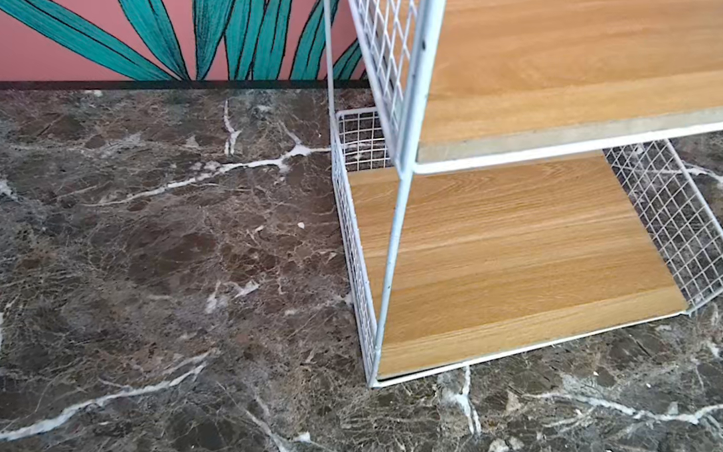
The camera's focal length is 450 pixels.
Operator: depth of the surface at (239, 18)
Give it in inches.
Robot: 19.6
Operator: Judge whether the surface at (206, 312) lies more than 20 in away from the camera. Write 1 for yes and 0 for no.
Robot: 0
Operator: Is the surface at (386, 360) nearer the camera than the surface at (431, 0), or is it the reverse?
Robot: surface at (431, 0)
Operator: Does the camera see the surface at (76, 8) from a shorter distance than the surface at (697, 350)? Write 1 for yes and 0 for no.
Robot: 0
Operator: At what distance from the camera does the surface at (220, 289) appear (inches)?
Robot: 15.5
